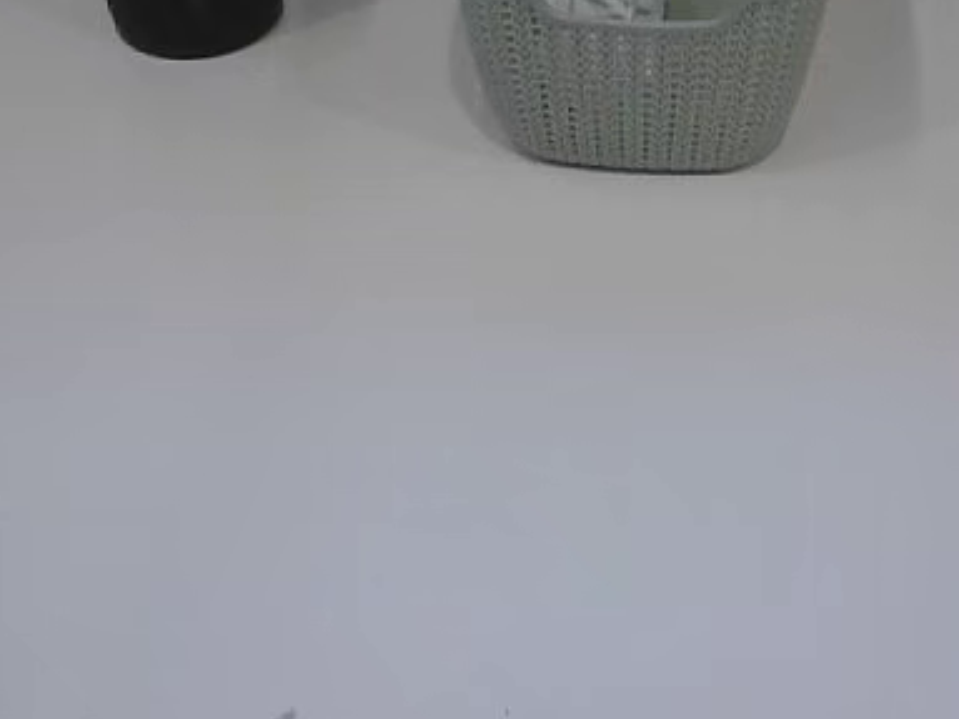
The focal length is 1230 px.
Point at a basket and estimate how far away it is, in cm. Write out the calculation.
Location: (689, 91)
Edges: (479, 68), (805, 68)
Size in the image = 805 - 479 = 326 px
Real size ≈ 13.1 cm
Distance = focal length * real size / size in the image = 1230 * 13.1 / 326 = 49.4 cm
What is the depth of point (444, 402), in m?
0.446
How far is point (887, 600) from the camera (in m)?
0.395
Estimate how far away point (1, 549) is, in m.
0.404
